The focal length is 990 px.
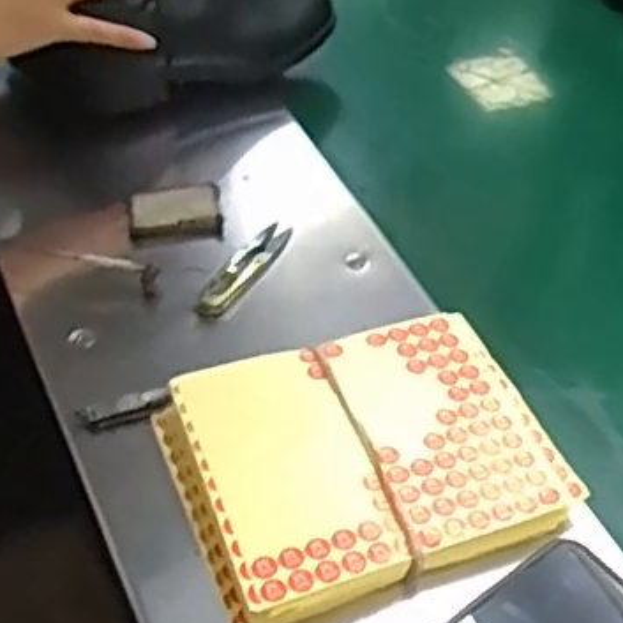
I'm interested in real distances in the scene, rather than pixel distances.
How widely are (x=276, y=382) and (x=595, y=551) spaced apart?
0.204m

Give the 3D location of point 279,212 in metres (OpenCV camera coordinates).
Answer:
(-0.020, -0.068, 0.722)

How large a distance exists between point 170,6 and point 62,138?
0.130m

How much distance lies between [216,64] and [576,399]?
0.400 metres

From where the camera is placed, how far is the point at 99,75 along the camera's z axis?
2.573 ft

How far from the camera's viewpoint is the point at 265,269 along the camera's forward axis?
689 mm

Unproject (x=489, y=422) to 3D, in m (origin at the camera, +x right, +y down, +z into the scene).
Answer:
(0.102, 0.063, 0.554)

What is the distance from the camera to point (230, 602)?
0.499 m

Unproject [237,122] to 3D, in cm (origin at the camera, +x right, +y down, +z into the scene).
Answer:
(-5.6, -15.0, 84.4)

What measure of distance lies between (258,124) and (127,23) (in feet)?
0.415

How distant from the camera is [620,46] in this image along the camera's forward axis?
0.989 metres

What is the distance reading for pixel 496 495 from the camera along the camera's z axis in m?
0.517

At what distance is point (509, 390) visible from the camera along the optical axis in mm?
575

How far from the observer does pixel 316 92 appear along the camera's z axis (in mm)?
868

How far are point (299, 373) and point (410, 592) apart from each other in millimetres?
144

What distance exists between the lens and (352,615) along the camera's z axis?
49.9cm

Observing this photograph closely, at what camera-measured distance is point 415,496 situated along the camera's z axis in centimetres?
51.6
